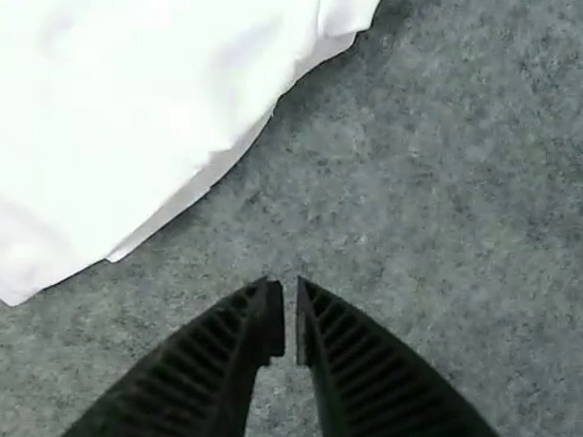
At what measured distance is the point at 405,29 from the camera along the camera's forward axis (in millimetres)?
205

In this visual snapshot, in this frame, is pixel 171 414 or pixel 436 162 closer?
pixel 171 414

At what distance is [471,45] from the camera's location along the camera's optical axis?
0.206 meters

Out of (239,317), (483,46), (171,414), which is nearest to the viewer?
(171,414)

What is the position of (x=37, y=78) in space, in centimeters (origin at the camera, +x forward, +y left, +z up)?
(21.3, 9.3, 5.2)

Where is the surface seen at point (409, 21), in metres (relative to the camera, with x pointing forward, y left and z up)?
(0.204, -0.043, 0.072)

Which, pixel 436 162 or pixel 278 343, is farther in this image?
pixel 436 162

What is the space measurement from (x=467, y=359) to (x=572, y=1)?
15.3 cm

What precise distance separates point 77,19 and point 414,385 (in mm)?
179

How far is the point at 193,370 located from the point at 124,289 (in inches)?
5.90

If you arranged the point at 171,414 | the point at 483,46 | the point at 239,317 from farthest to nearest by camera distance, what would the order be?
the point at 483,46 → the point at 239,317 → the point at 171,414

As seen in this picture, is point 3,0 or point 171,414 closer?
point 171,414

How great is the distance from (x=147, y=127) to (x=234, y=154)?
3.3 cm

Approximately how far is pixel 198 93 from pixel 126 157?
3.7 centimetres

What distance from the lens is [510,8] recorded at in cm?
20.1

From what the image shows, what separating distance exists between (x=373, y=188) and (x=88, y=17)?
4.85 inches

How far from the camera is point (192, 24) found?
0.199 metres

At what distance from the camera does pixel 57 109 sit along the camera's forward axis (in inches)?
8.42

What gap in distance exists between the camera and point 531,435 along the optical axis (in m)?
0.264

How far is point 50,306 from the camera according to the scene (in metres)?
0.245

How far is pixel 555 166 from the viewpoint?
0.724ft

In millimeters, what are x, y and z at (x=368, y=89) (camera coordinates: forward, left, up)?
(213, -29, 49)

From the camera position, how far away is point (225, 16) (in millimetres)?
197
